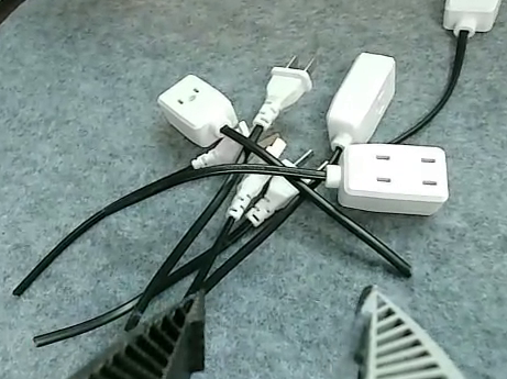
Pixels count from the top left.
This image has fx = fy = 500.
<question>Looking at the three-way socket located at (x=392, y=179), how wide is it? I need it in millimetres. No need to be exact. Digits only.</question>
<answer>36</answer>
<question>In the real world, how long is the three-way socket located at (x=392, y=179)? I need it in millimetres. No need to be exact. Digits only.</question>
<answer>57</answer>
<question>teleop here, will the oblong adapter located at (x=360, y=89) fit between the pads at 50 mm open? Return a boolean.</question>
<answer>True</answer>
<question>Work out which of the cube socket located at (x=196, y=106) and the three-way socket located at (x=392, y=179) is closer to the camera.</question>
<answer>three-way socket</answer>
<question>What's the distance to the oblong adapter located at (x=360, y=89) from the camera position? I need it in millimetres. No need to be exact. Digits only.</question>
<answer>284</answer>
